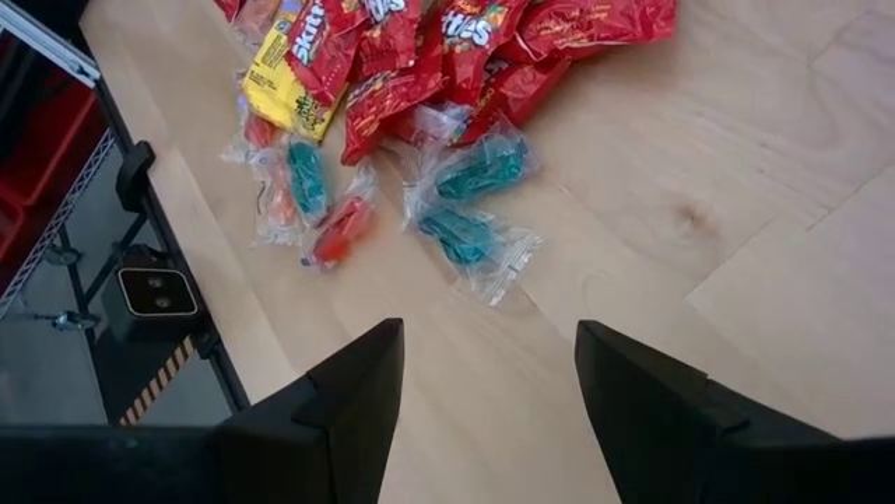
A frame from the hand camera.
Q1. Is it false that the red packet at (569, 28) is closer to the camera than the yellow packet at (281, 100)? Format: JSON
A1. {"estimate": "no"}

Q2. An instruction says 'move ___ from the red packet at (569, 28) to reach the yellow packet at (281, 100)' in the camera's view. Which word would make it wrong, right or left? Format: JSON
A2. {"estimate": "right"}

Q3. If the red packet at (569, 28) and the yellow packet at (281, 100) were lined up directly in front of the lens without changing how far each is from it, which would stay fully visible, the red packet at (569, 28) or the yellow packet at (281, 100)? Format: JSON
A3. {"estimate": "the red packet"}

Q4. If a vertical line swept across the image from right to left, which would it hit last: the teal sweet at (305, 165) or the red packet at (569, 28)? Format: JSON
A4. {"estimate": "the teal sweet"}

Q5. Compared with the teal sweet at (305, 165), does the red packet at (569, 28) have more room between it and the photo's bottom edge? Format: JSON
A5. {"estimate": "yes"}

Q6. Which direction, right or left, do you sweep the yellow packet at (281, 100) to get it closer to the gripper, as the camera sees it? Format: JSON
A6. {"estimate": "right"}

